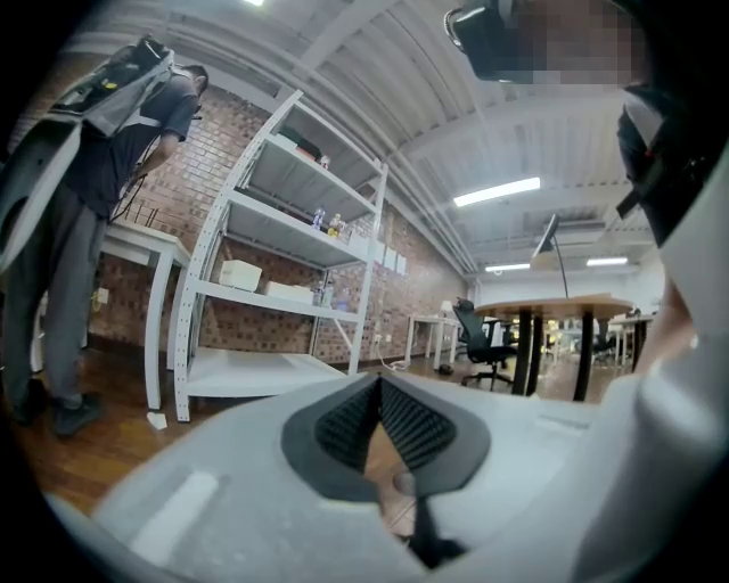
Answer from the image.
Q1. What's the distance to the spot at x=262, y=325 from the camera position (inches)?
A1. Roughly 47.0in

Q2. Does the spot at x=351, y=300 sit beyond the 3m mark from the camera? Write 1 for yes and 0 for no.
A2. 0

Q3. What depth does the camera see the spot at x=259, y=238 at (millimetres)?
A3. Roughly 1101mm

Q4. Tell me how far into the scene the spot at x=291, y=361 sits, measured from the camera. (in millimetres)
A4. Roughly 1131mm

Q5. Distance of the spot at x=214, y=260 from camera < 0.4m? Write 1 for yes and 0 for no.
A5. 0

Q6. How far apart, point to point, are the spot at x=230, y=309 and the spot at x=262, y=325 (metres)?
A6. Roughly 0.268m

